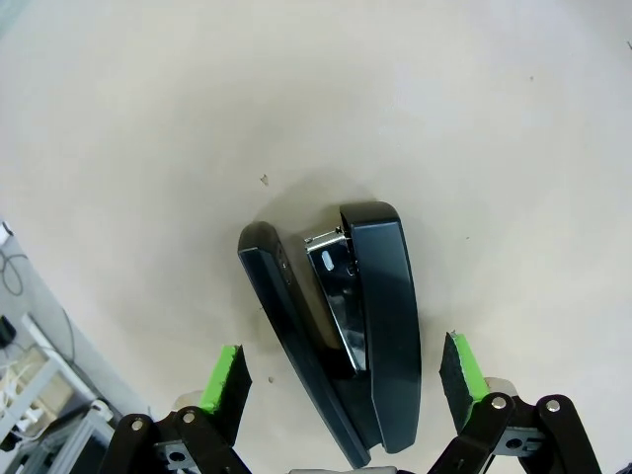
Query: How much farther from the camera is the spot at pixel (93, 417) than the spot at pixel (149, 234), in cm?
Result: 107.5 centimetres
Query: distance from camera to the spot at pixel (294, 351), in cm?
Result: 12.3 centimetres
Query: whats closer to the camera the spot at pixel (137, 249) or the spot at pixel (68, 378)
Result: The spot at pixel (137, 249)
Query: 6.9 centimetres — is the spot at pixel (513, 133) closer than that to the camera?
Result: No
